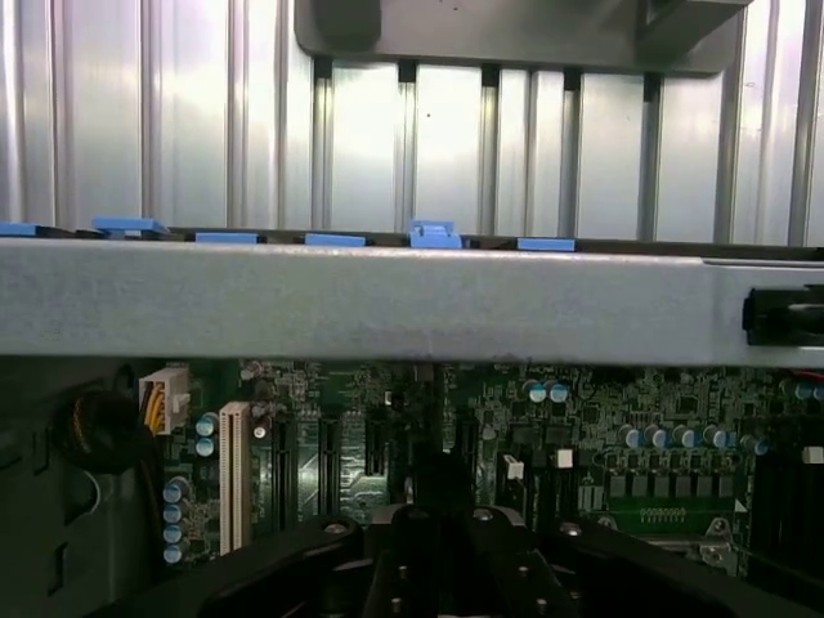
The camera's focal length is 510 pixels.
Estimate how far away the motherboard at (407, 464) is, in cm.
23.7
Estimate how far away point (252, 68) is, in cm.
23.4
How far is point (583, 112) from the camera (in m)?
0.24
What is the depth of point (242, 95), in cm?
23.4
